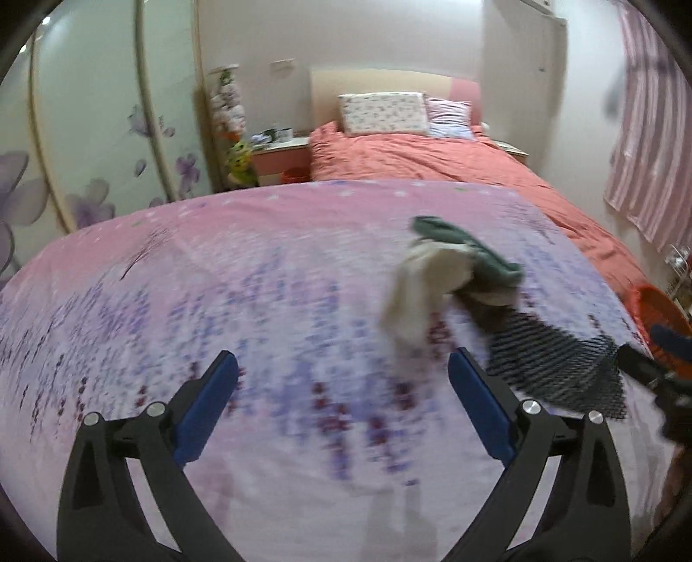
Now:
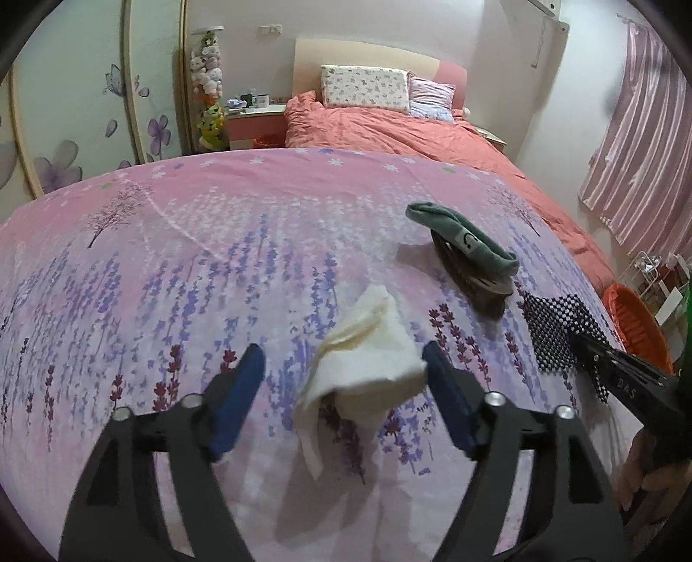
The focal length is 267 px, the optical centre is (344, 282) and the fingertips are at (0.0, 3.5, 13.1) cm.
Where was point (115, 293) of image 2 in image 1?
[145, 318]
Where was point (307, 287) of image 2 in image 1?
[311, 311]
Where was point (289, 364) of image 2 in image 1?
[290, 378]
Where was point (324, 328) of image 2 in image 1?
[324, 347]
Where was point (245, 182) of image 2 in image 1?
[262, 218]
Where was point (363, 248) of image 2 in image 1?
[367, 273]
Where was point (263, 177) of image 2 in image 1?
[279, 213]
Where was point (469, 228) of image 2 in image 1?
[473, 242]
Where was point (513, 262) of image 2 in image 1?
[517, 273]
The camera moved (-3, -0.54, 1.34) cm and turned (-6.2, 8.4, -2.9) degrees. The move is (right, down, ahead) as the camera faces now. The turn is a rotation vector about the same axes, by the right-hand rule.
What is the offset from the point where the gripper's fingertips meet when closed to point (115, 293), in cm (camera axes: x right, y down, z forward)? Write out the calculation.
In image 1: (145, 318)
Lens distortion: too large to triangulate
Estimated depth ≈ 16.0 cm
Right of the camera ≈ -19.0 cm
Down from the camera ≈ 0.9 cm
Offset = (right, down, depth) - fingertips = (-19.0, 0.9, 16.0) - (0.0, 3.5, 13.1) = (-19.0, -2.6, 2.9) cm
Is that point where the fingertips would close? no
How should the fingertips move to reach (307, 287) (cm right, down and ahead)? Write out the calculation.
In image 1: (311, 311)
Lens distortion: small
Without the rotation = (311, 311) rotated by (6.2, -8.4, 2.9) degrees = (270, 280)
Shift in x = 270 - 307 = -37 px
Pixels from centre = 270 - 344 = -74 px
Depth = (focal length * move right - pixels from centre * move ahead) / shift = (267 * (-3) - (-74) * 1.34) / (-37) = (-801 - (-99.16)) / (-37) = -701.84 / (-37) = 19.0 cm
Right of the camera = (x - centre x) * depth / focal length = (307 - 344) * 19.0 / 267 = -2.6 cm
Down from the camera = (y - centre y) * depth / focal length = (287 - 282) * 19.0 / 267 = 0.4 cm
Offset = (right, down, depth) - fingertips = (-2.6, 0.4, 19.0) - (0.0, 3.5, 13.1) = (-2.6, -3.1, 5.9) cm
Is that point where the fingertips would close? no
